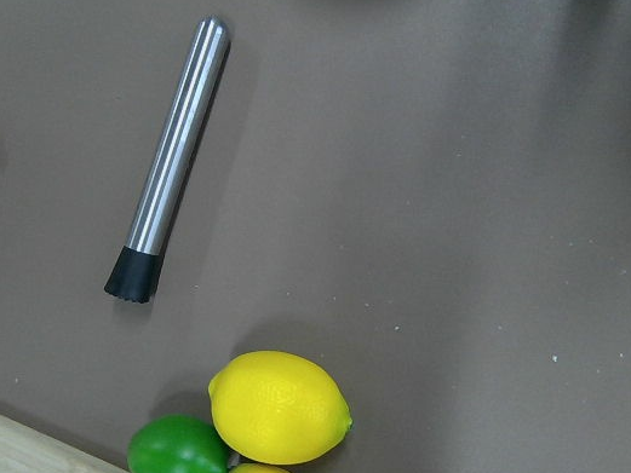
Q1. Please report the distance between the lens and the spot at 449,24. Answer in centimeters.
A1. It's 37.3 cm away.

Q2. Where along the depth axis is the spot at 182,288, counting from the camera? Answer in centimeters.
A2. That's 40.6 cm.

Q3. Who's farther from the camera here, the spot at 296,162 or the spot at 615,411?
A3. The more distant is the spot at 296,162.

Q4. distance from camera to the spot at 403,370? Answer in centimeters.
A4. Estimated at 36.6 cm.

